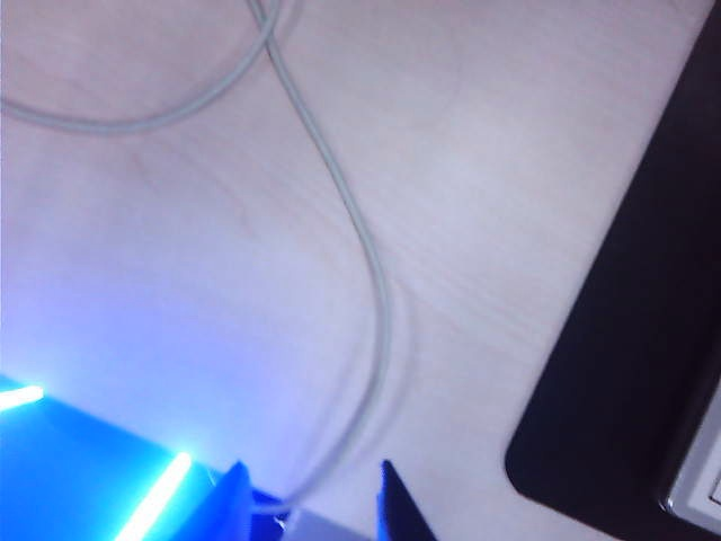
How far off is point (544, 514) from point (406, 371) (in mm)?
87

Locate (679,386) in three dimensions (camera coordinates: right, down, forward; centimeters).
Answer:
(13.4, 5.0, 22.1)

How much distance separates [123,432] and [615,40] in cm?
26.9

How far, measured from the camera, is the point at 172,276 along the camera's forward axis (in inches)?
8.62

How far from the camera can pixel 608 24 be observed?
0.221 metres

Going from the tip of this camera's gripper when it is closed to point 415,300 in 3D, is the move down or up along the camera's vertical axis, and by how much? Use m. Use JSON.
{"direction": "up", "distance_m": 0.023}

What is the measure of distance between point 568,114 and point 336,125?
0.328ft

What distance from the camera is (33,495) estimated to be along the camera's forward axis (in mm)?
218

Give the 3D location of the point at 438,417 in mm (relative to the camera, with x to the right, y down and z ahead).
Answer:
(31, 65, 223)

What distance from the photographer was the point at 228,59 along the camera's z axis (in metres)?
0.218

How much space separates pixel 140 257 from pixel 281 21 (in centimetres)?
11.6

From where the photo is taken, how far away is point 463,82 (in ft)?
0.723

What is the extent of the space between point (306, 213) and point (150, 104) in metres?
0.080

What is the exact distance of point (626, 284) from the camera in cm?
22.1

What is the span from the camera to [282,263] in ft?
0.722

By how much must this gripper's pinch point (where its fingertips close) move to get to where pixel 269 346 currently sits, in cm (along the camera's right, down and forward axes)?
(-3.3, -0.4, 12.5)

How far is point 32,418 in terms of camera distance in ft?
0.715

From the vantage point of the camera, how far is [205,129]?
0.218 metres

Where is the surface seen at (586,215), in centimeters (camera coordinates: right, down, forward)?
(9.5, -2.3, 22.3)

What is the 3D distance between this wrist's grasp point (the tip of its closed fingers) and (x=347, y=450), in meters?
0.133

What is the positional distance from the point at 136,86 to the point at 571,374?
0.728 feet

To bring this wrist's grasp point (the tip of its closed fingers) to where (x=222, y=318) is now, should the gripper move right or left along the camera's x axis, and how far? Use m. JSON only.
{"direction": "left", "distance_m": 0.053}
